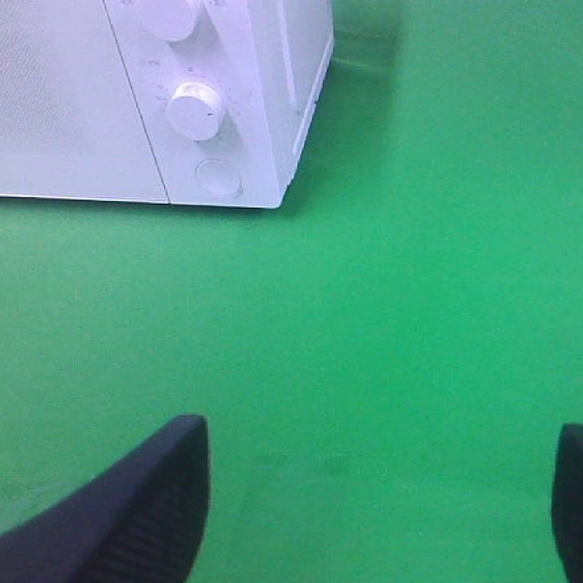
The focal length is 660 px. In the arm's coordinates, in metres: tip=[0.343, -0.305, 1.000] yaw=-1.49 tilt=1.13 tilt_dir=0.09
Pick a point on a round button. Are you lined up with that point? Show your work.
Round button: pixel (218, 177)
Going straight down, the gripper lands: below the image
Offset right in the image ≈ -0.126 m
Offset up in the image ≈ 0.356 m
Image right, in the arm's axes = (cos(yaw), sin(yaw)) = (cos(-1.49), sin(-1.49)) = (0.081, -0.997)
Image up, in the arm's axes = (-sin(yaw), cos(yaw)) = (0.997, 0.081)
Move = offset right × image right + offset up × image up = -0.126 × (0.081, -0.997) + 0.356 × (0.997, 0.081) = (0.345, 0.154) m
New position = tip + move = (0.343, -0.305) + (0.345, 0.154) = (0.688, -0.151) m
Length of the move = √(0.345² + 0.154²) = 0.378 m
Lined up (within 0.02 m)? 0.378 ≥ 0.02, so no
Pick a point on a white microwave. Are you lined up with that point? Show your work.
White microwave: pixel (177, 102)
Going straight down, the gripper lands: below the image
Offset right in the image ≈ -0.137 m
Offset up in the image ≈ 0.341 m
Image right, in the arm's axes = (cos(yaw), sin(yaw)) = (cos(-1.49), sin(-1.49)) = (0.081, -0.997)
Image up, in the arm's axes = (-sin(yaw), cos(yaw)) = (0.997, 0.081)
Move = offset right × image right + offset up × image up = -0.137 × (0.081, -0.997) + 0.341 × (0.997, 0.081) = (0.329, 0.164) m
New position = tip + move = (0.343, -0.305) + (0.329, 0.164) = (0.672, -0.141) m
Length of the move = √(0.329² + 0.164²) = 0.368 m
Lined up (within 0.02 m)? 0.368 ≥ 0.02, so no
